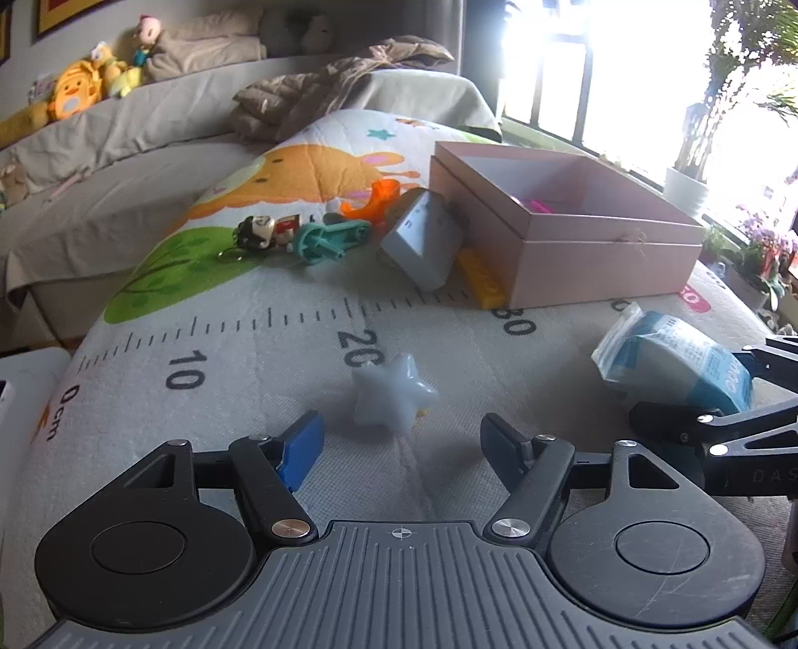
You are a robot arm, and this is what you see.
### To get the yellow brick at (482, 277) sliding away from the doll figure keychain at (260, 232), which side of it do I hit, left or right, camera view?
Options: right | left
left

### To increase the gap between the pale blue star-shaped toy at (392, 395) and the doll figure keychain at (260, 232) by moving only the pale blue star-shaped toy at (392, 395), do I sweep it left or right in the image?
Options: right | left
right

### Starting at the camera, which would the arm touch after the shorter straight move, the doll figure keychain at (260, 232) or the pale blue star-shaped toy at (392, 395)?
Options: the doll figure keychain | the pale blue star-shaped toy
the pale blue star-shaped toy

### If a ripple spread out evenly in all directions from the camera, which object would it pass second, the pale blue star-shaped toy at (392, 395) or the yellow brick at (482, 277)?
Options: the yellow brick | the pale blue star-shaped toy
the yellow brick

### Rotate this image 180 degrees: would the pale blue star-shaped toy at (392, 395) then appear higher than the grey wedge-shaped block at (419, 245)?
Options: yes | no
yes

